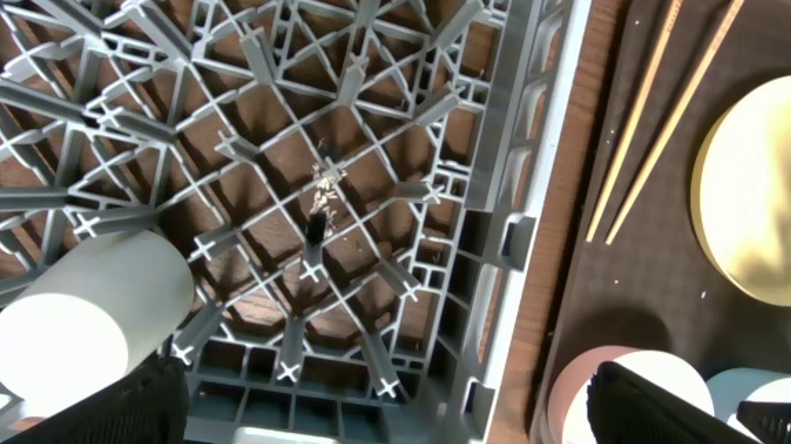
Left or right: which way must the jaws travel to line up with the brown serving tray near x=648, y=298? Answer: Right
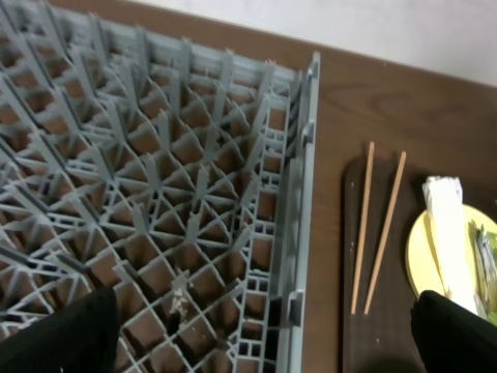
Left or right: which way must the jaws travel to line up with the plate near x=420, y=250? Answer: Right
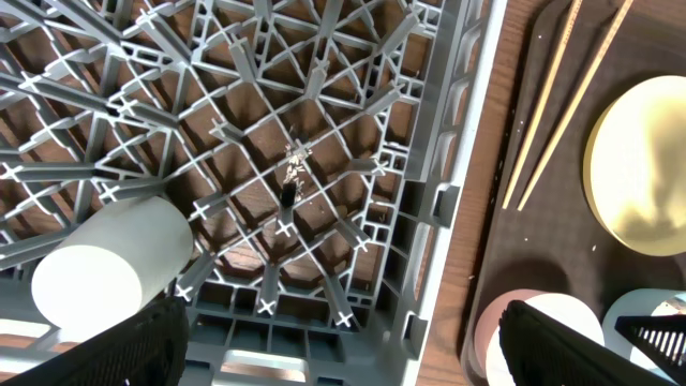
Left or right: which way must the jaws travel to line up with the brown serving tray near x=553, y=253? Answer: Right
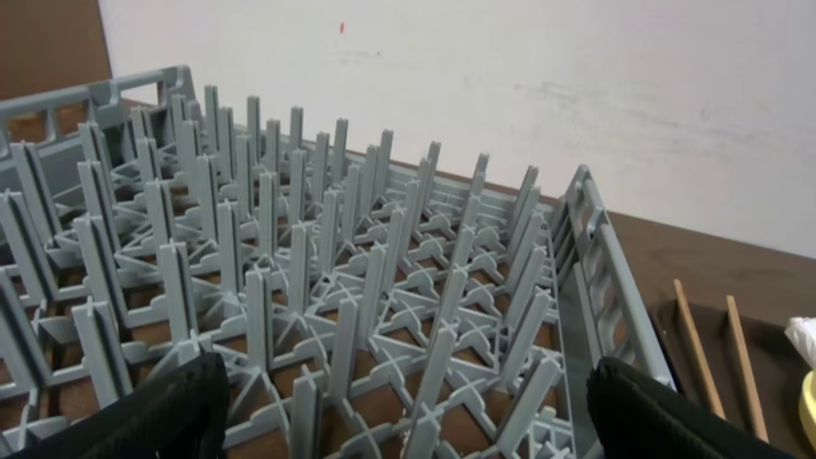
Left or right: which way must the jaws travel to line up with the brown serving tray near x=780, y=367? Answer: Right
